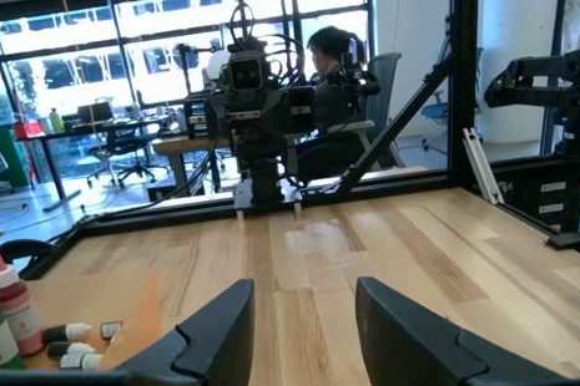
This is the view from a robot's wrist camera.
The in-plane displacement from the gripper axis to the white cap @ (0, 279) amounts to 27.6 cm to the left and 12.6 cm down.
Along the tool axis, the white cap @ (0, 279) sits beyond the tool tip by 25.5 cm.
